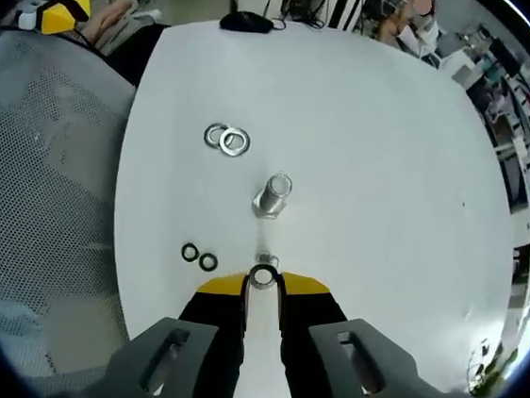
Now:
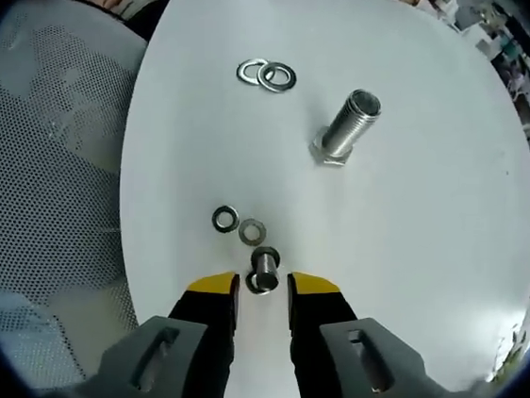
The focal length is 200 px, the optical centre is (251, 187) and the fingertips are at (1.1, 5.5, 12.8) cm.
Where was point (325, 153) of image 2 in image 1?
[262, 210]
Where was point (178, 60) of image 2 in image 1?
[159, 116]
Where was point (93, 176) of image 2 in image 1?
[78, 194]
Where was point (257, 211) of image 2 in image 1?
[213, 248]
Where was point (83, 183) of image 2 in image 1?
[69, 199]
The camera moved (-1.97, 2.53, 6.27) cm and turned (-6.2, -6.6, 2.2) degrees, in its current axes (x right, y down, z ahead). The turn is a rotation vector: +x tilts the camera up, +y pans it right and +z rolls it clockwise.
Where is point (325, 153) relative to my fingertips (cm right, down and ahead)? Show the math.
In image 1: (262, 210)
Lens distortion: too large to triangulate
Estimated depth ≈ 14.3 cm
Right of the camera ≈ 5.6 cm
Down from the camera ≈ -2.6 cm
Offset = (right, down, depth) - fingertips = (5.6, -2.6, 14.3) - (1.1, 5.5, 12.8) = (4.5, -8.1, 1.5) cm
Between the fingers? no
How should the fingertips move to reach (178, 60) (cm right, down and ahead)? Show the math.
In image 1: (159, 116)
Lens distortion: too large to triangulate
Estimated depth ≈ 18.7 cm
Right of the camera ≈ -8.5 cm
Down from the camera ≈ -14.7 cm
Offset = (right, down, depth) - fingertips = (-8.5, -14.7, 18.7) - (1.1, 5.5, 12.8) = (-9.6, -20.2, 5.9) cm
Between the fingers? no
